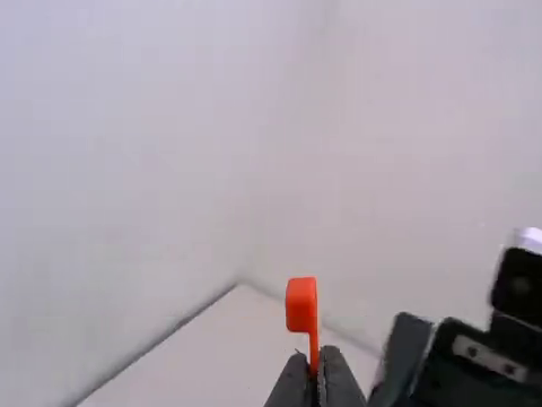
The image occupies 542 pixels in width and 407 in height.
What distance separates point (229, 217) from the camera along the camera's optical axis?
2.952 ft

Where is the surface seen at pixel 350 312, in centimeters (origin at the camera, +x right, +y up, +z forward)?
(18.6, -25.4, 101.2)

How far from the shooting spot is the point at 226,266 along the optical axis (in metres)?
0.986

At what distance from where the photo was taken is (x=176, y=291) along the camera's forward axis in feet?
2.687

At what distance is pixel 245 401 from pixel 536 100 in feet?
2.483

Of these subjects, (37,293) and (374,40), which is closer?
(37,293)

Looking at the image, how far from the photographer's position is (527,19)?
2.516ft

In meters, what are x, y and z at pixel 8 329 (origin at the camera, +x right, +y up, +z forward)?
(-0.281, -0.136, 0.496)

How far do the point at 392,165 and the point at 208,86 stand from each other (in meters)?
0.447

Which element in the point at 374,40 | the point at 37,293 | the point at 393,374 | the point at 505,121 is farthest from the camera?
the point at 374,40

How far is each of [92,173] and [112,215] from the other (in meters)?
0.077

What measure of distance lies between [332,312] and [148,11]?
0.765m

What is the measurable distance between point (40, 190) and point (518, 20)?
0.820m

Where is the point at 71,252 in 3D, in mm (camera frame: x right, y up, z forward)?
(-232, -58, 536)

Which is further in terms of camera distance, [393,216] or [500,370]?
[393,216]

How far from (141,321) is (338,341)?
46.1 cm

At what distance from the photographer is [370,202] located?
949 mm

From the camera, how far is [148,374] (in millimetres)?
733

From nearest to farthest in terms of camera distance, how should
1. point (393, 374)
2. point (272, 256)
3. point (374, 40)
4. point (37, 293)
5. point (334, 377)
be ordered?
point (334, 377), point (393, 374), point (37, 293), point (374, 40), point (272, 256)

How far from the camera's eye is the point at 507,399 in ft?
0.675

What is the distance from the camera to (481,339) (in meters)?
0.220

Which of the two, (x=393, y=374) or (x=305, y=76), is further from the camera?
(x=305, y=76)

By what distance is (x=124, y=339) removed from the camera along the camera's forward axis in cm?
72.5
